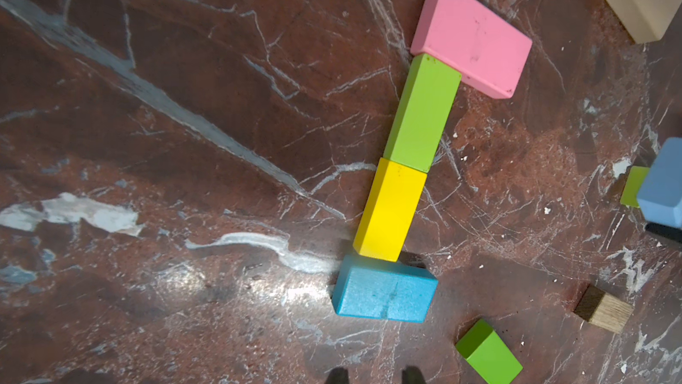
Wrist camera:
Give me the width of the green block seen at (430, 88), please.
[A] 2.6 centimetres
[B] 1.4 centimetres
A

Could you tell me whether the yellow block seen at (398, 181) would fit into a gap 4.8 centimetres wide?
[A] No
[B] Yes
B

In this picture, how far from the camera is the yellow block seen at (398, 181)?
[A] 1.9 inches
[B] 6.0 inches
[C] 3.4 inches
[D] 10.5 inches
B

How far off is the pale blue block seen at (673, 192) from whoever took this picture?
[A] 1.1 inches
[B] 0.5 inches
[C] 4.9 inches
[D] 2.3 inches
C

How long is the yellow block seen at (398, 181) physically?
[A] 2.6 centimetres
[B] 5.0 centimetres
B

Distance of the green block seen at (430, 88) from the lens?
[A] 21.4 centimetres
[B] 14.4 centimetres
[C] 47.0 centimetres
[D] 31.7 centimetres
B

